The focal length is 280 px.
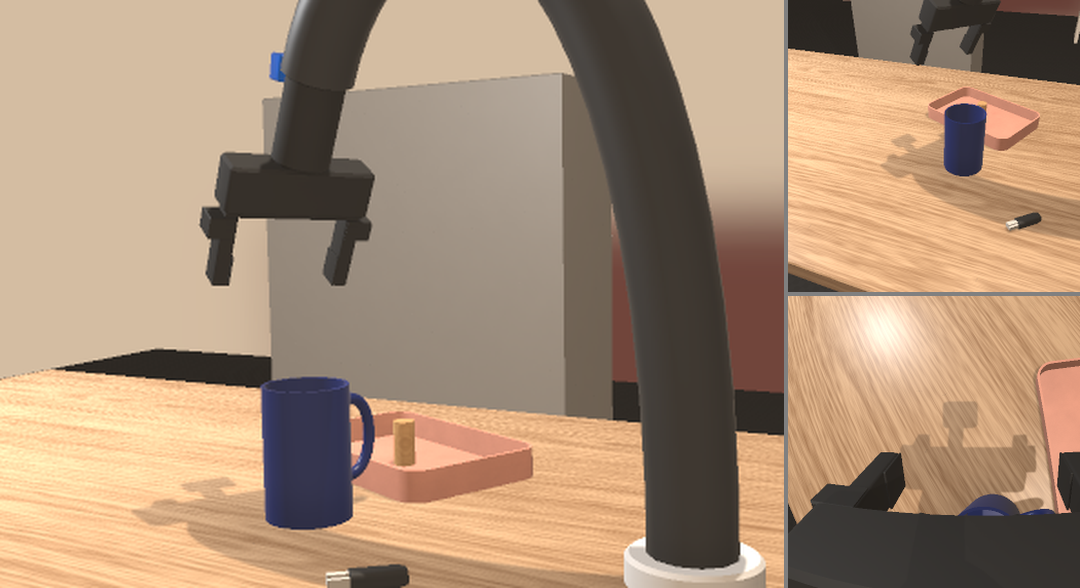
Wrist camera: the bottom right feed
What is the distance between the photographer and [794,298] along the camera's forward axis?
48.2 cm

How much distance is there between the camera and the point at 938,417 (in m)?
0.374

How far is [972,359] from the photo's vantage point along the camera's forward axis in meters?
0.368

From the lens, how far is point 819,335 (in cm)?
44.7

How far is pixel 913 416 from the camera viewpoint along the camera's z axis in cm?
38.3

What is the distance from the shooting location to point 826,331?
0.444 meters

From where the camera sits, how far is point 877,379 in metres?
0.404

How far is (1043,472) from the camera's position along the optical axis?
33.1 centimetres
